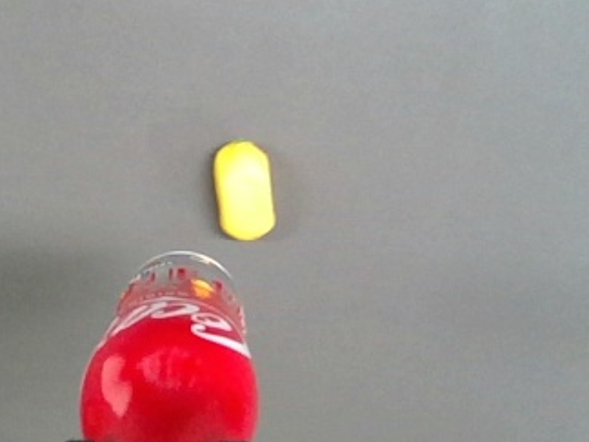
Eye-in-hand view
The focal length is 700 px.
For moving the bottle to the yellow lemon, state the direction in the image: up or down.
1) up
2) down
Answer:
1)
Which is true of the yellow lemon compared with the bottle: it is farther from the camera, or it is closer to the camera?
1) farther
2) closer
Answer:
1)
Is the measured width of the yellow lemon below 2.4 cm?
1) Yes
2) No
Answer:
2)
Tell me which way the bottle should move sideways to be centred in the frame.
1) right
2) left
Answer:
1)
